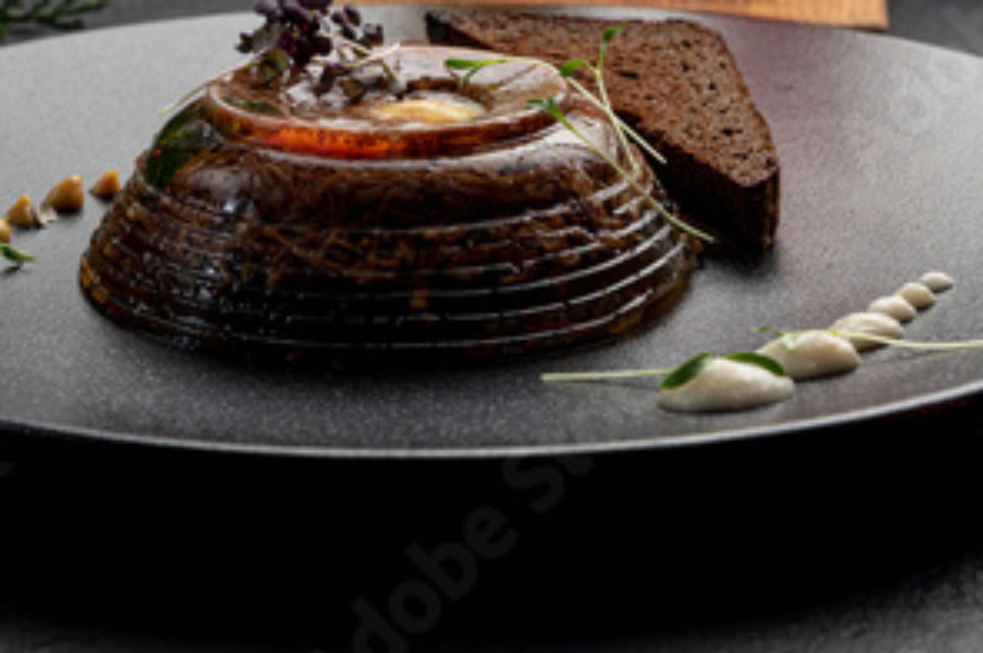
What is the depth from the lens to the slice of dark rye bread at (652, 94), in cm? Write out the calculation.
Opposite edges: (426, 12), (770, 251)
Physical size parallel to the image plane ≈ 9.3 cm
Size in pixels = √((770 − 426)² + (251 − 12)²) = 419 px
Focal length ≈ 3030 px
Distance from the camera = focal length × physical size / size in pixels = 3030 × 9.3 / 419 = 67.3 cm
